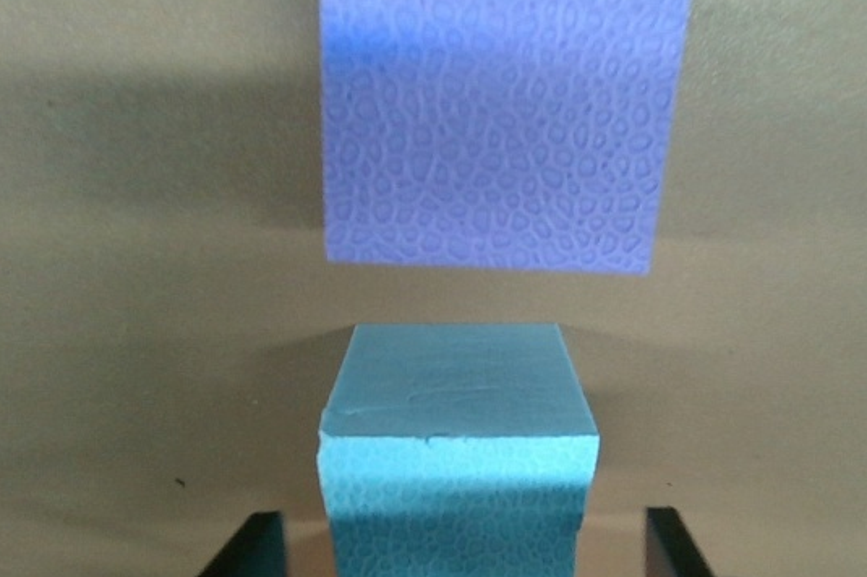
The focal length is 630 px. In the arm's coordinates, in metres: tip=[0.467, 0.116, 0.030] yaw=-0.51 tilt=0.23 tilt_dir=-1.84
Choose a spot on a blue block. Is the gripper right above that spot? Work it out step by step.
Blue block: at (459, 454)
Where the gripper would land: (466, 527)
Error right in the image ≈ -0.001 m
Error up in the image ≈ 0.042 m
Image right, in the arm's axes = (cos(yaw), sin(yaw)) = (cos(-0.51), sin(-0.51)) = (0.873, -0.488)
Image up, in the arm's axes = (-sin(yaw), cos(yaw)) = (0.488, 0.873)
Move = error right × image right + error up × image up = -0.001 × (0.873, -0.488) + 0.042 × (0.488, 0.873) = (0.020, 0.037) m
Goal = tip + move = (0.467, 0.116) + (0.020, 0.037) = (0.487, 0.153) m
Distance to move = √(0.020² + 0.037²) = 0.042 m
Lined up (within 0.02 m)? 0.042 ≥ 0.02, so no
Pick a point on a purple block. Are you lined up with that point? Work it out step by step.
Purple block: at (501, 44)
Where the gripper would land: (466, 527)
Error right in the image ≈ 0.009 m
Error up in the image ≈ 0.115 m
Image right, in the arm's axes = (cos(yaw), sin(yaw)) = (cos(-0.51), sin(-0.51)) = (0.873, -0.488)
Image up, in the arm's axes = (-sin(yaw), cos(yaw)) = (0.488, 0.873)
Move = error right × image right + error up × image up = 0.009 × (0.873, -0.488) + 0.115 × (0.488, 0.873) = (0.064, 0.096) m
Goal = tip + move = (0.467, 0.116) + (0.064, 0.096) = (0.531, 0.212) m
Distance to move = √(0.064² + 0.096²) = 0.115 m
Lined up (within 0.02 m)? 0.115 ≥ 0.02, so no
